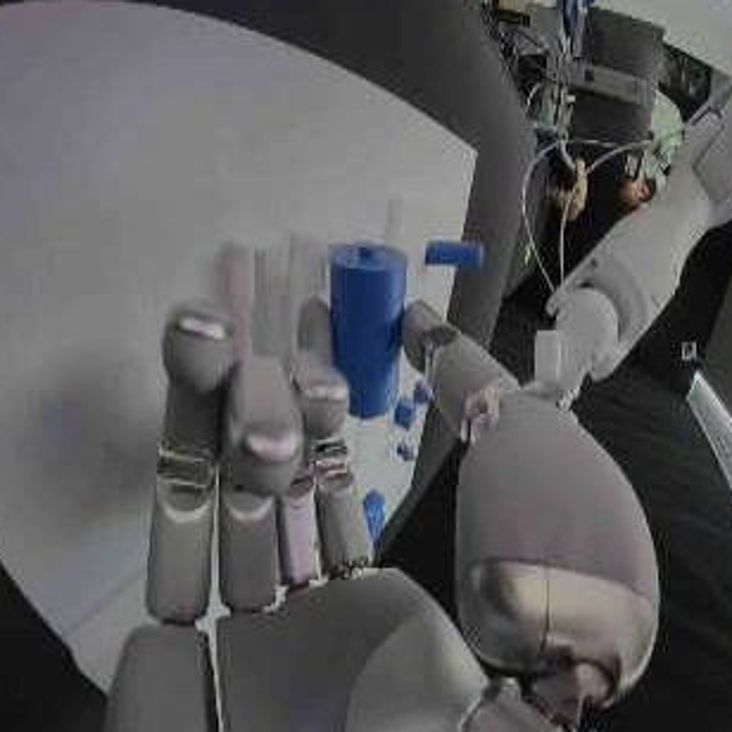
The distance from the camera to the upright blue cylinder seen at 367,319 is 13.8cm.
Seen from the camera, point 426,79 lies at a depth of 18.8cm.
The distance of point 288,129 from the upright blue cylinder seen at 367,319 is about 7.4cm.
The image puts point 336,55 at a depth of 12.6cm.
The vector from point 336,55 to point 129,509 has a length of 18.7cm.
